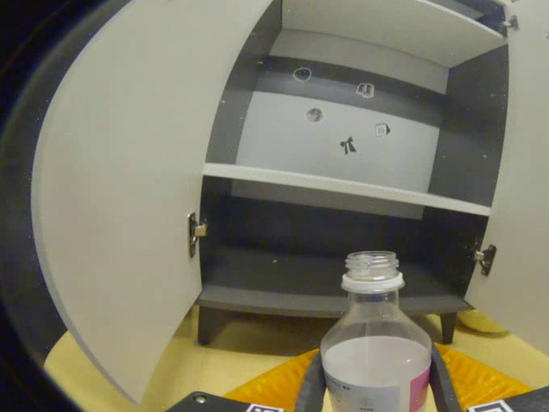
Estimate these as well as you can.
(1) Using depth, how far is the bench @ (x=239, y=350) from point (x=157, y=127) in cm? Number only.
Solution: 37.0
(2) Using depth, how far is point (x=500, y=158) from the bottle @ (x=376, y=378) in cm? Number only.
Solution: 47.9
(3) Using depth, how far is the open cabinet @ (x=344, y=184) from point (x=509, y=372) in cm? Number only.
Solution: 48.2
